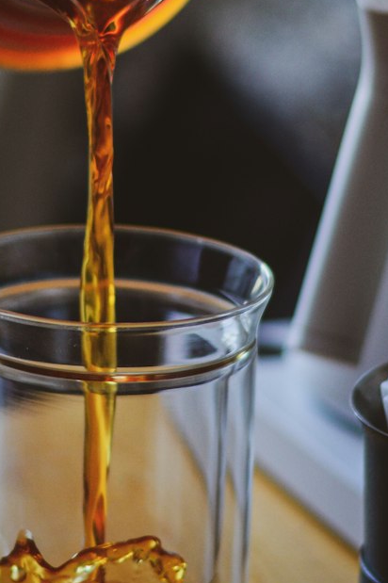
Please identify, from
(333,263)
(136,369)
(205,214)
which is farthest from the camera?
(205,214)

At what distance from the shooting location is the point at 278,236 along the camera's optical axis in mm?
1706

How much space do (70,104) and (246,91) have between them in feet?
1.20

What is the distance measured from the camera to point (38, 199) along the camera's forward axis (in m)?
2.11

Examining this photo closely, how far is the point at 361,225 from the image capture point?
2.23 feet

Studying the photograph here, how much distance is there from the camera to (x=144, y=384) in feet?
1.86

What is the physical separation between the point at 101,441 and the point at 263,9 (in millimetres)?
1303

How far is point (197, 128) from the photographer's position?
1.90m

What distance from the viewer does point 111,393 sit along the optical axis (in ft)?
1.85

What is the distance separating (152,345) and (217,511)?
82 mm

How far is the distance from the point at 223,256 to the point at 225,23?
1.30 m

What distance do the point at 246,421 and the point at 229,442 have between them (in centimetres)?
1

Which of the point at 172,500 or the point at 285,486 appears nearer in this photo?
the point at 172,500

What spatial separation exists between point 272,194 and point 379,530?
1183 millimetres

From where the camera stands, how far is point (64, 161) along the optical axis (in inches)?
81.3

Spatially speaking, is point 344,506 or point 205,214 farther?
point 205,214

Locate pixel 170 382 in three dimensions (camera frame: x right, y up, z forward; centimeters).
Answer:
(-1, -3, 57)

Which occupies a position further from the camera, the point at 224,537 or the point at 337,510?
the point at 337,510

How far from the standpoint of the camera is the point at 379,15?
66cm

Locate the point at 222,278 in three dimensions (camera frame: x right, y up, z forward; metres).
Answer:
(0.01, 0.01, 0.63)

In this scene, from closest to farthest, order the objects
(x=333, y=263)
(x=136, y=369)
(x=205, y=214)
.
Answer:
(x=136, y=369), (x=333, y=263), (x=205, y=214)

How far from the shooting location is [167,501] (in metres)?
0.61

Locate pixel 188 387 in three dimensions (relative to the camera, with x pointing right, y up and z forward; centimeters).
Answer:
(0, -4, 58)
